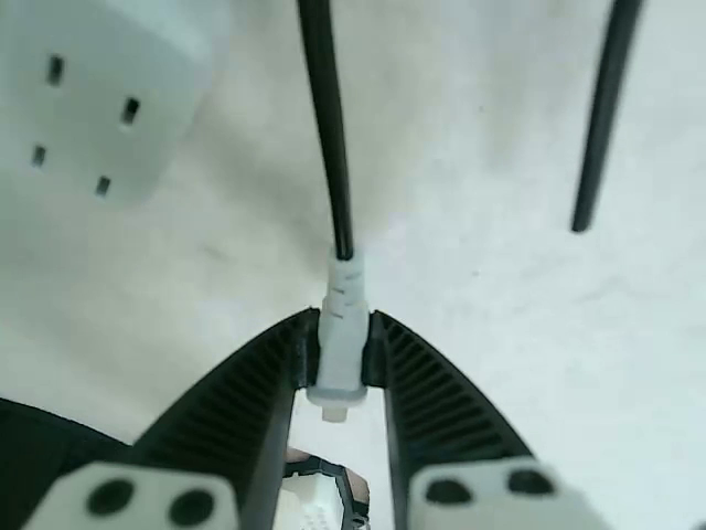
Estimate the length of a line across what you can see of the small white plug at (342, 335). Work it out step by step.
Physical size: about 1.2 cm
Endpoints: (318, 335), (367, 337)
Apparent size = sqrt((367 - 318)^2 + (337 - 335)^2) = 49 px
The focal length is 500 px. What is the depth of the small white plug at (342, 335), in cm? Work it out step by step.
Distance from the camera = focal length * physical size / apparent size = 500 * 1.2 / 49 = 12.2 cm
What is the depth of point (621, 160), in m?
0.100
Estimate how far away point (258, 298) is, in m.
0.154
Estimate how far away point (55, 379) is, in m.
0.218
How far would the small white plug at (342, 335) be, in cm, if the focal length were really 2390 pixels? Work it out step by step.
Distance from the camera = focal length * physical size / apparent size = 2390 * 1.2 / 49 = 58.5 cm
